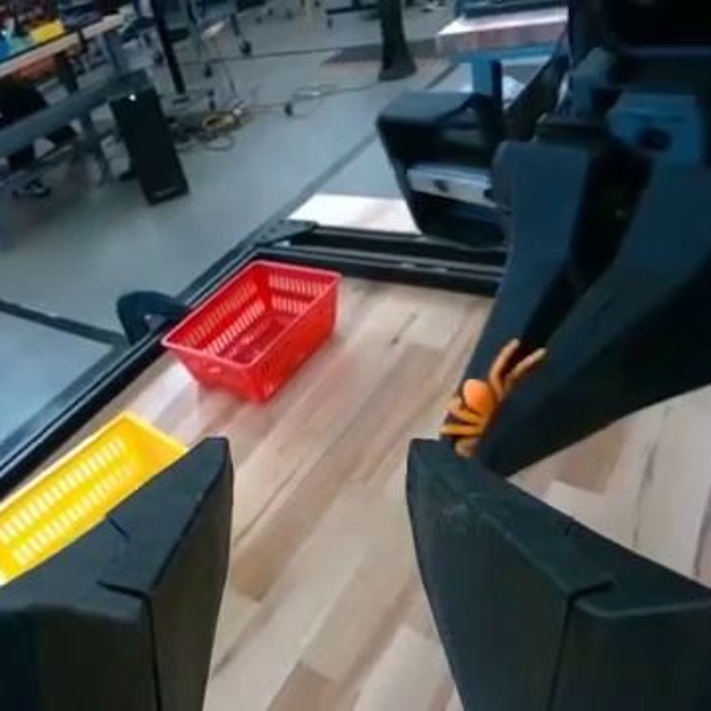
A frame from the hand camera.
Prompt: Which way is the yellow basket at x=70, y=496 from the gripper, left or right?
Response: left

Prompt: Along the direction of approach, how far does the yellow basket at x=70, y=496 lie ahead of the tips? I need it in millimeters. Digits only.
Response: 340

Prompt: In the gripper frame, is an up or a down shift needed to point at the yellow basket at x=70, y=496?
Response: down

